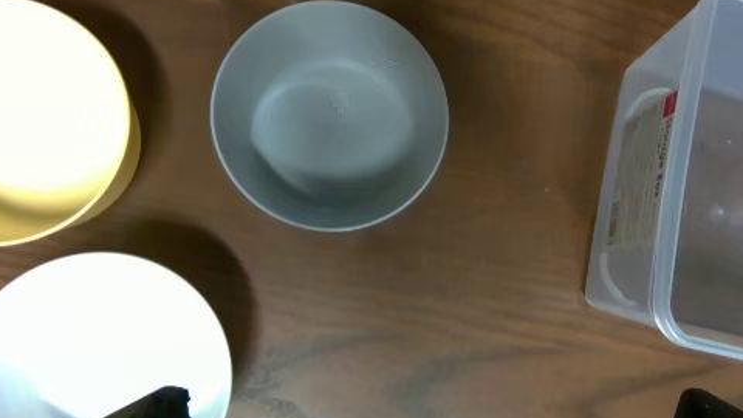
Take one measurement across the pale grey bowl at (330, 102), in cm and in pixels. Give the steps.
Physical size ~ 12.1 cm
Edge pixels: (211, 116), (448, 116)
Size in the image = 448 - 211 = 237 px
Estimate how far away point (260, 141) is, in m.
0.29
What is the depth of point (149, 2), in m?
0.29
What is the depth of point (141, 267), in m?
0.24
